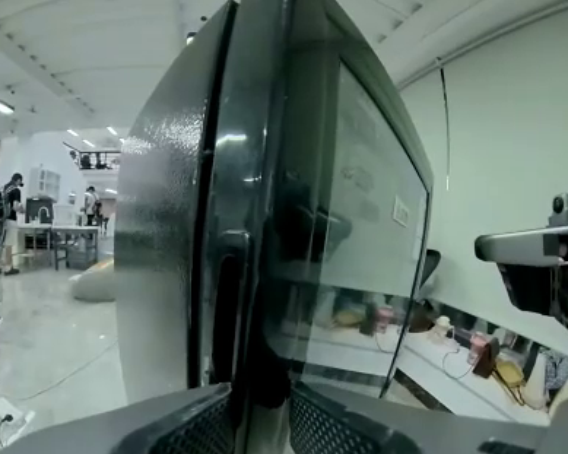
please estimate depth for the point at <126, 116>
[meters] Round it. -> It's 3.17 meters away.
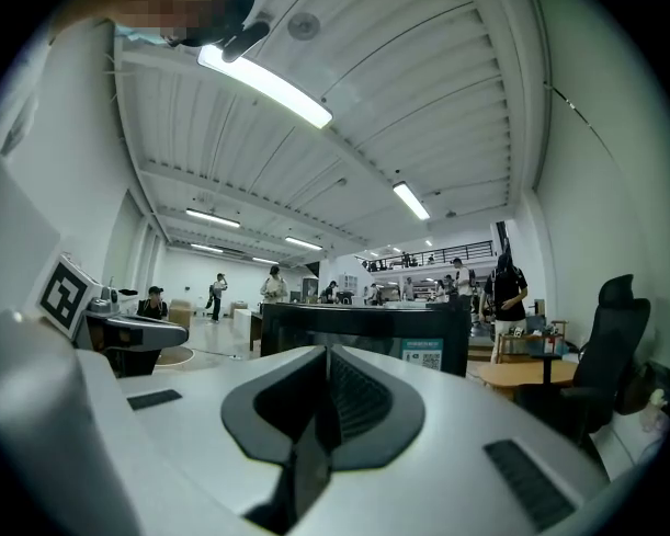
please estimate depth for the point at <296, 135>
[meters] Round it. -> It's 1.62 meters away.
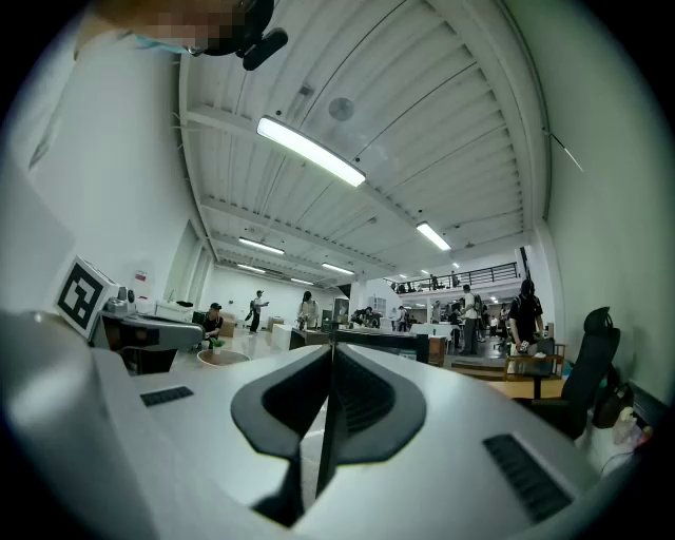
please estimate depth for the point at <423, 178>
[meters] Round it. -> It's 1.84 meters away.
